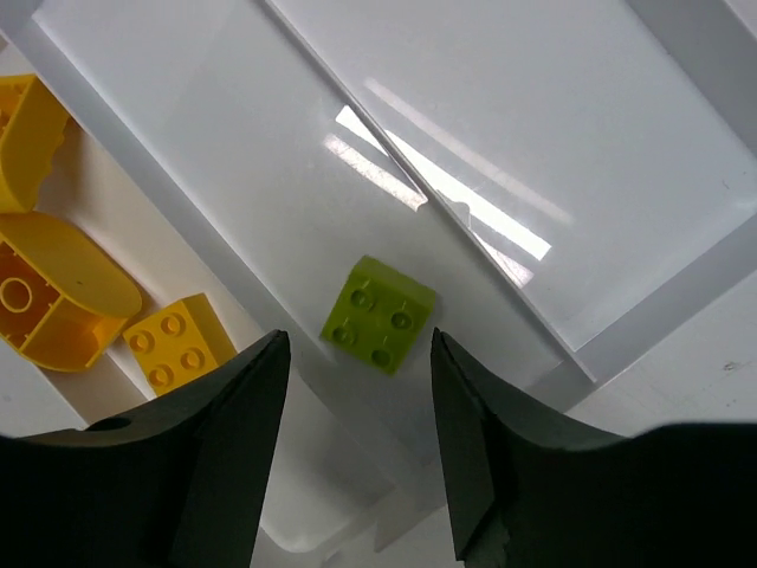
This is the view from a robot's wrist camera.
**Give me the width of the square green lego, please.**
roughly 1.3 inches

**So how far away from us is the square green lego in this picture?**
roughly 7.0 inches

